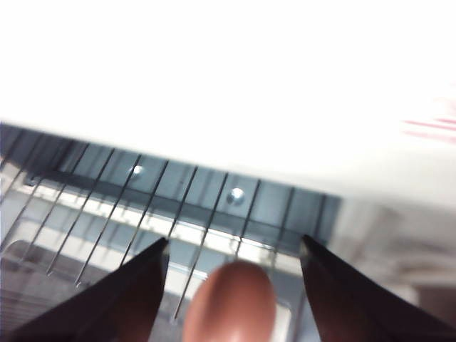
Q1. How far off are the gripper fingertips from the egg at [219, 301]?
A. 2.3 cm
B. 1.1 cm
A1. A. 2.3 cm

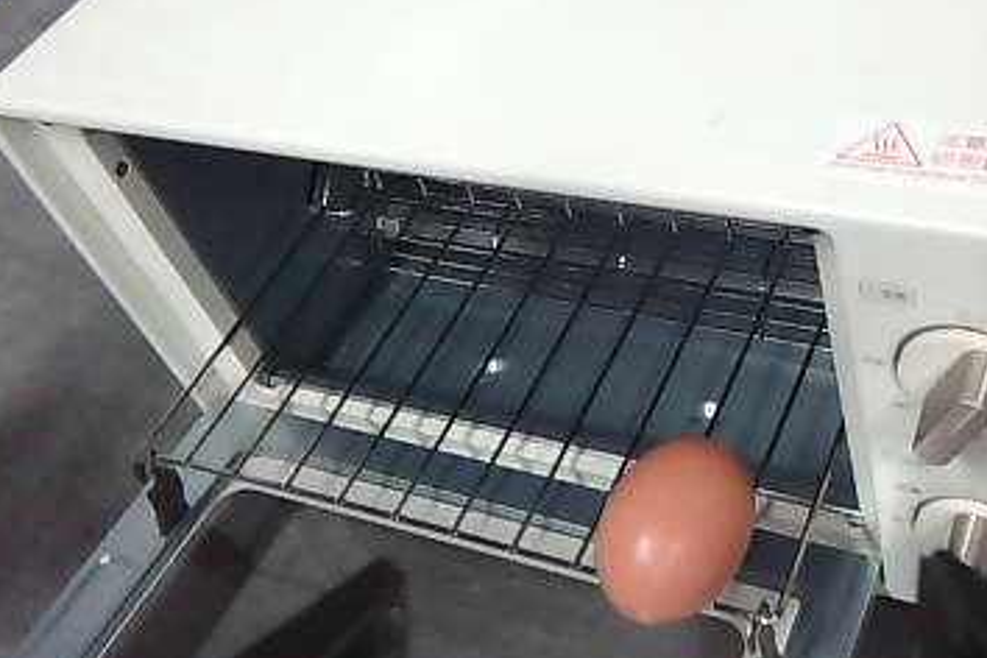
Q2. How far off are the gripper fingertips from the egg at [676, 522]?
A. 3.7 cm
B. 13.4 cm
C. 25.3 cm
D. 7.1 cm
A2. C. 25.3 cm

